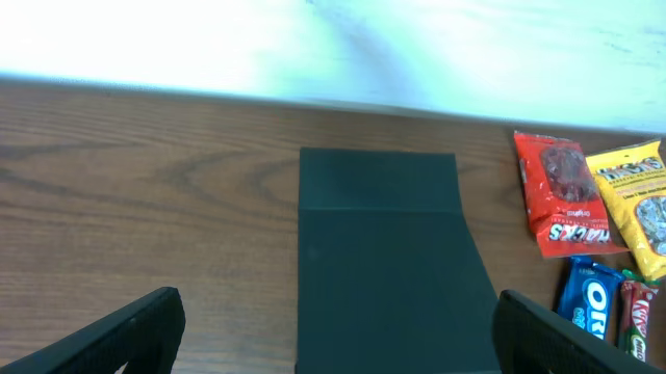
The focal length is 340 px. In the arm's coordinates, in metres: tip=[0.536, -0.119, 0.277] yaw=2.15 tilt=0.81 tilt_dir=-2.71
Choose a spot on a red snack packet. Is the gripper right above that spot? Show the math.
Red snack packet: pixel (567, 216)
Going straight down, the gripper lands at: (292, 307)
Gap right in the image ≈ 0.318 m
Gap up in the image ≈ 0.105 m
Image right, in the arm's axes = (cos(yaw), sin(yaw)) = (cos(2.15), sin(2.15)) = (-0.547, 0.837)
Image up, in the arm's axes = (-sin(yaw), cos(yaw)) = (-0.837, -0.547)
Move = gap right * image right + gap up * image up = 0.318 * (-0.547, 0.837) + 0.105 * (-0.837, -0.547) = (-0.262, 0.209) m
Target = tip + move = (0.536, -0.119) + (-0.262, 0.209) = (0.274, 0.090) m
Distance to move = sqrt((-0.262)^2 + 0.209^2) = 0.335 m
Lined up (within 0.02 m)? 0.335 >= 0.02, so no
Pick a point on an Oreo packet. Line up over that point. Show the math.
Oreo packet: pixel (595, 279)
Going straight down, the gripper lands at: (292, 307)
Gap right in the image ≈ 0.339 m
Gap up in the image ≈ 0.033 m
Image right, in the arm's axes = (cos(yaw), sin(yaw)) = (cos(2.15), sin(2.15)) = (-0.547, 0.837)
Image up, in the arm's axes = (-sin(yaw), cos(yaw)) = (-0.837, -0.547)
Move = gap right * image right + gap up * image up = 0.339 * (-0.547, 0.837) + 0.033 * (-0.837, -0.547) = (-0.213, 0.266) m
Target = tip + move = (0.536, -0.119) + (-0.213, 0.266) = (0.323, 0.147) m
Distance to move = sqrt((-0.213)^2 + 0.266^2) = 0.341 m
Lined up to begin with (within 0.02 m)? 0.341 >= 0.02, so no
